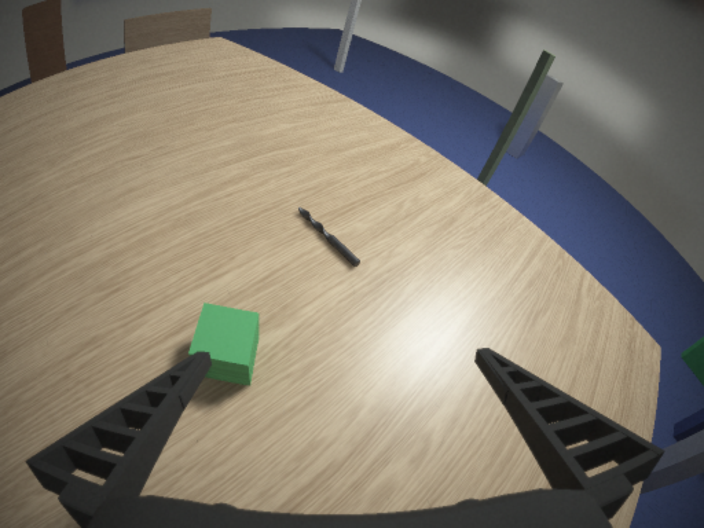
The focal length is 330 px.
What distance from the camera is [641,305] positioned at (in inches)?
69.58

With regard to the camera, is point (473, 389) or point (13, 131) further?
point (13, 131)

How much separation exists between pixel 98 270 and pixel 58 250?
0.05 metres

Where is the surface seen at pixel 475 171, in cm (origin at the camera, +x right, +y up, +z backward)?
(89.2, 67.3, -223.5)

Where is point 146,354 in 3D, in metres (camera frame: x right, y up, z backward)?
(-0.132, -0.058, -0.180)

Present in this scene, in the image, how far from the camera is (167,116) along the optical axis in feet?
1.20

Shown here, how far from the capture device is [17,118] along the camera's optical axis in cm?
30.5

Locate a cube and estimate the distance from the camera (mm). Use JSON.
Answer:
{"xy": [227, 343], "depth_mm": 167}

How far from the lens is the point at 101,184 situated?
0.26 meters

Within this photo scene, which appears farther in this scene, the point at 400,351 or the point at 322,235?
the point at 322,235

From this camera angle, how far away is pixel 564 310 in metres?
0.30

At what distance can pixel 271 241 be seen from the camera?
0.875 feet

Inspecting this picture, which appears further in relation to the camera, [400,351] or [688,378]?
[688,378]

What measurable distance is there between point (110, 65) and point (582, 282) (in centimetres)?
90.4

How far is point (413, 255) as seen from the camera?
0.30 m

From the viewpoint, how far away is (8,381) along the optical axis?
5.05 inches

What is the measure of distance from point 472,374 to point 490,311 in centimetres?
6.9

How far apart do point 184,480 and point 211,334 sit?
0.283 ft
